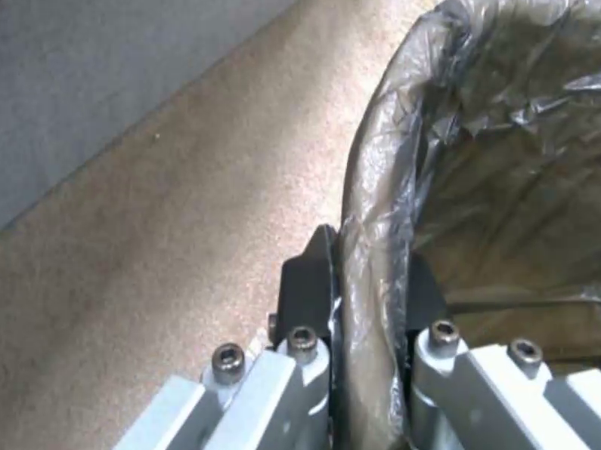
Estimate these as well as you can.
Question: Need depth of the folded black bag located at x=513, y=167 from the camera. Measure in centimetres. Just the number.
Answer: 19.3

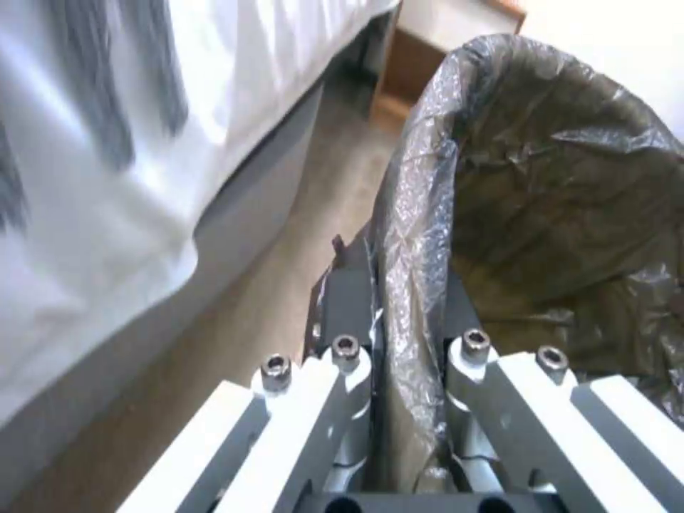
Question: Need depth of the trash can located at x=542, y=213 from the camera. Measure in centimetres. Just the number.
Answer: 20.6

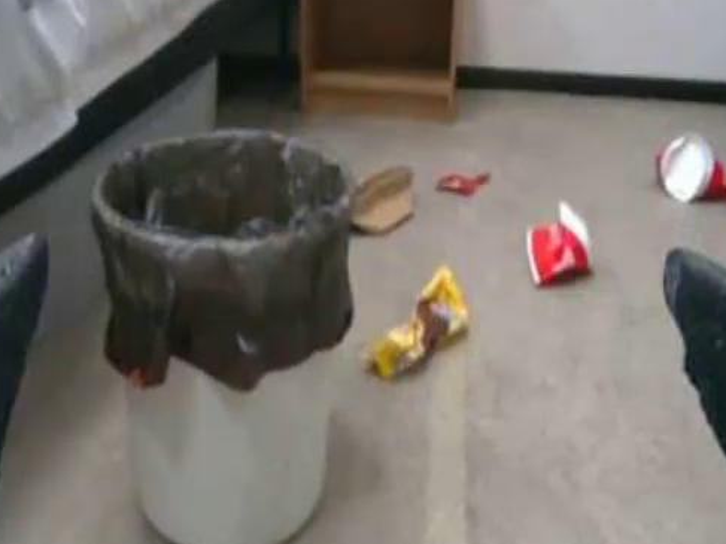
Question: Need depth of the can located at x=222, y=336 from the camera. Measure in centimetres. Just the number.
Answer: 57.6

